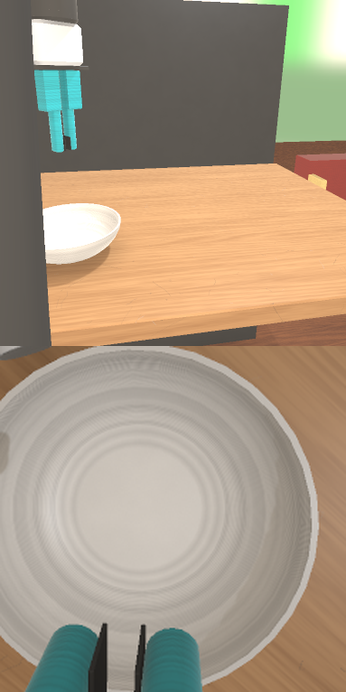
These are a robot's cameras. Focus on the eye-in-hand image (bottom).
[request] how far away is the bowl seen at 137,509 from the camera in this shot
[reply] Approx. 27.9 cm
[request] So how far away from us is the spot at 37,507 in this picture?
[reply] Approx. 27.2 cm
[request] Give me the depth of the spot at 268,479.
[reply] Approx. 25.8 cm
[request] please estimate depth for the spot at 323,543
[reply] Approx. 28.9 cm
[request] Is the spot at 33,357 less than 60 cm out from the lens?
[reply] Yep
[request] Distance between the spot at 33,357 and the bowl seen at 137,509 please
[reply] Approx. 9.6 cm
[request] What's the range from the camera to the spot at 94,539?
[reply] Approx. 28.3 cm
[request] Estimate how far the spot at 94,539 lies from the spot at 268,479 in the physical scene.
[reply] Approx. 9.8 cm
